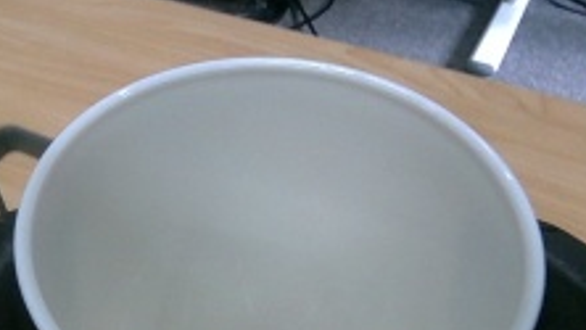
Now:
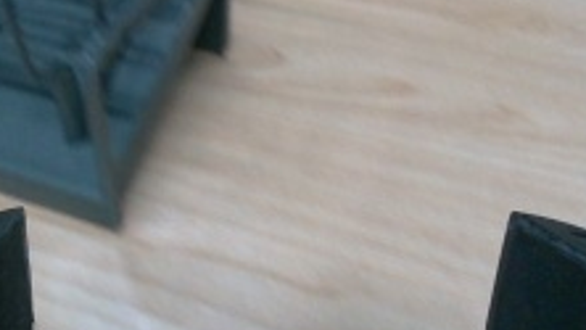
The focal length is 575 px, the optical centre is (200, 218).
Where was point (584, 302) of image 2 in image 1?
on the gripper
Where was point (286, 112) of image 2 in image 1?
out of view
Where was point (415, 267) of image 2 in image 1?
out of view
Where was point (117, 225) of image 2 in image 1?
out of view
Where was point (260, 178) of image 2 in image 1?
out of view
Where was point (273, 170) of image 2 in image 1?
out of view
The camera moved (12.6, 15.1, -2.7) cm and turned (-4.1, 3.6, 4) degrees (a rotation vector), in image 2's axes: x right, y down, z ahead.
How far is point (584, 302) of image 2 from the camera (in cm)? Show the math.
Match in image 1: it moves with the camera, so can't triangulate
Depth ≈ 7.6 cm
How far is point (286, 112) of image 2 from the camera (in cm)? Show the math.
Match in image 1: out of view, so can't triangulate
Depth ≈ 20.5 cm
